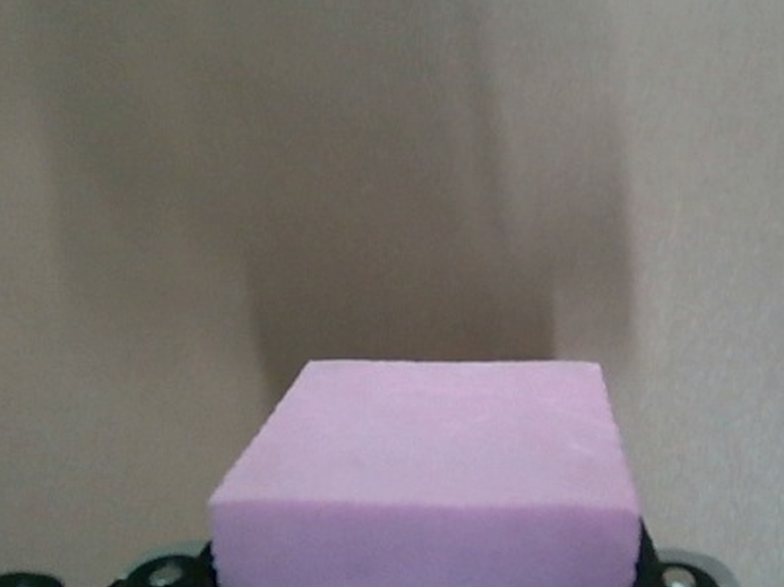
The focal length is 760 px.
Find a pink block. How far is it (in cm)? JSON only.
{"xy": [429, 523], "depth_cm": 10.7}
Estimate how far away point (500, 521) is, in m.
0.11
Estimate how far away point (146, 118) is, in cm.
19.9
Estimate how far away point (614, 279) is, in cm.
19.1
